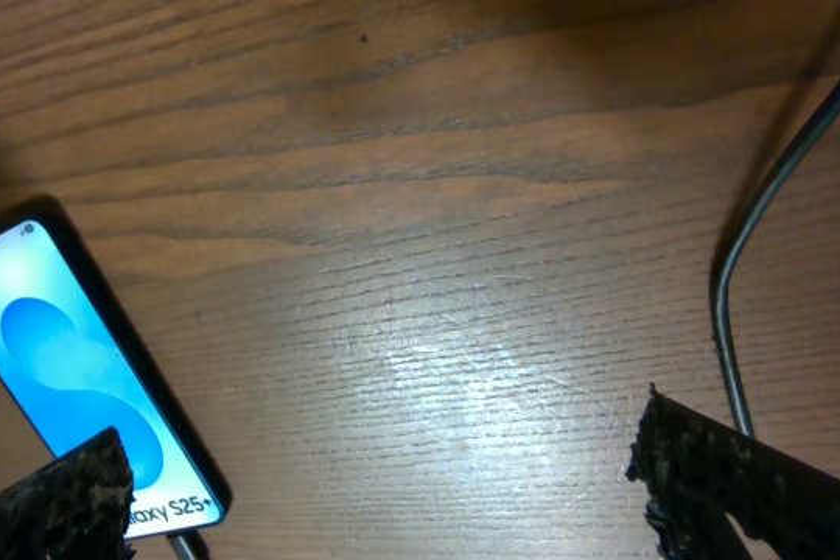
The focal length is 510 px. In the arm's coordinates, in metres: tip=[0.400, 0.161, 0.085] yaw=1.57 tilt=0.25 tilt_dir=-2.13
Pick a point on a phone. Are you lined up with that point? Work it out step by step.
Phone: pixel (24, 288)
Where the gripper would land: (420, 298)
Error right in the image ≈ -0.162 m
Error up in the image ≈ -0.004 m
Image right, in the arm's axes = (cos(yaw), sin(yaw)) = (cos(1.57), sin(1.57)) = (0.001, 1.000)
Image up, in the arm's axes = (-sin(yaw), cos(yaw)) = (-1.000, 0.001)
Move = error right × image right + error up × image up = -0.162 × (0.001, 1.000) + (-0.004) × (-1.000, 0.001) = (0.004, -0.162) m
Target = tip + move = (0.400, 0.161) + (0.004, -0.162) = (0.404, -0.001) m
Length of the move = √(0.004² + (-0.162)²) = 0.162 m
Lined up (within 0.02 m)? 0.162 ≥ 0.02, so no
